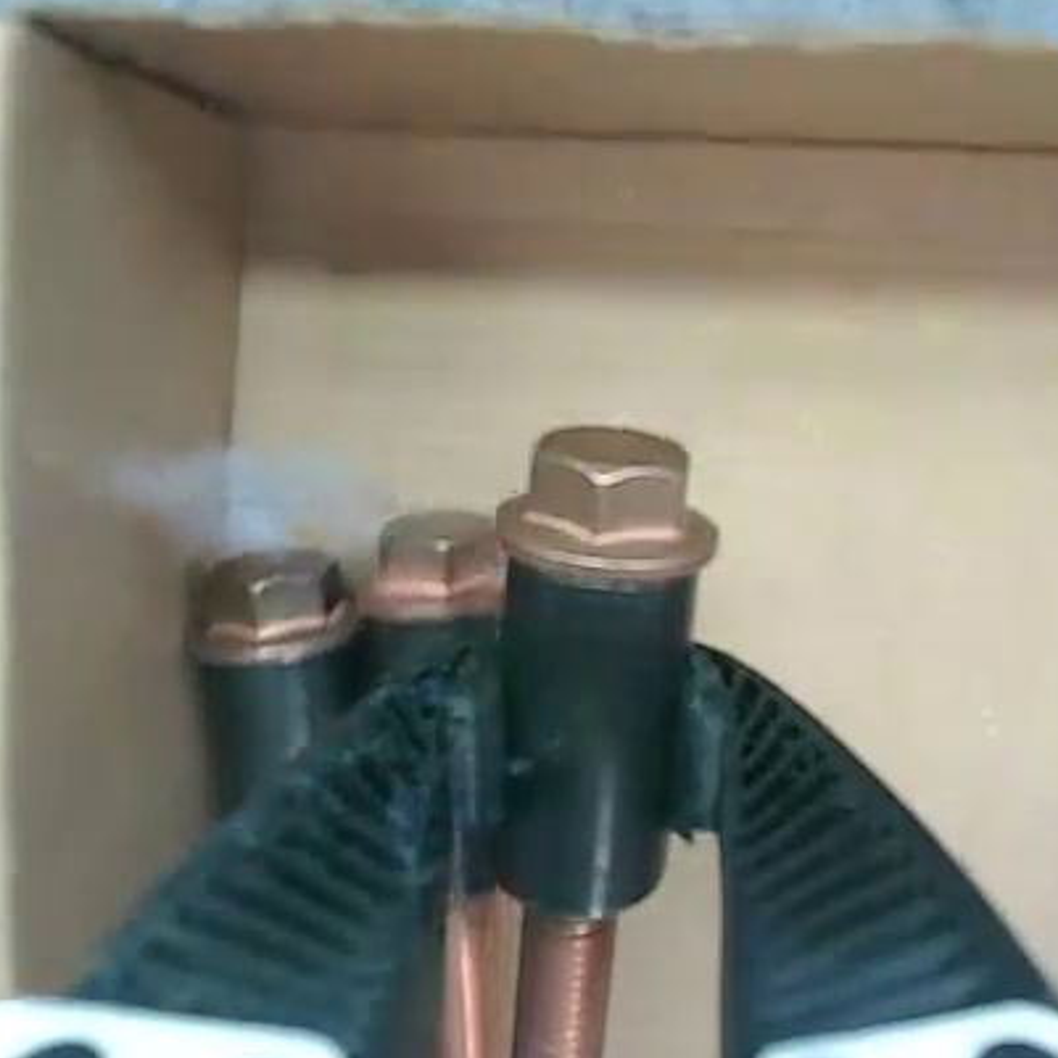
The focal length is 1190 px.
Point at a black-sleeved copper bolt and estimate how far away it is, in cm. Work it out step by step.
Position in the image: (273, 616)
Opposite edges: (200, 688), (345, 661)
Apparent size = √((345 - 200)² + (688 - 661)²) = 147 px
Physical size ≈ 1.7 cm
Distance = focal length · physical size / apparent size = 1190 · 1.7 / 147 = 13.8 cm
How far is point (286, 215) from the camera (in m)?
0.151
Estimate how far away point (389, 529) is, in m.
0.141
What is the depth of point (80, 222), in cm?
11.1
